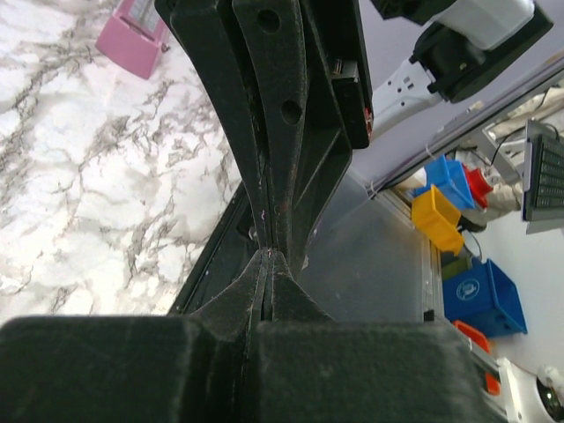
- Straight-line distance, the spot at pixel (454, 320) to the spot at pixel (454, 357) (centimetres)?
- approximately 240.7 centimeters
- What's the camera depth reading for the spot at pixel (55, 179) (centimetres)?
- approximately 42.6 centimeters
- Say which is more distant from the camera: the spot at pixel (383, 267) or the spot at pixel (454, 357).
- the spot at pixel (383, 267)
- Please compute the straight-line distance between the spot at pixel (34, 86) and the spot at pixel (55, 179). Answer in centimetres.
- approximately 14.6 centimeters
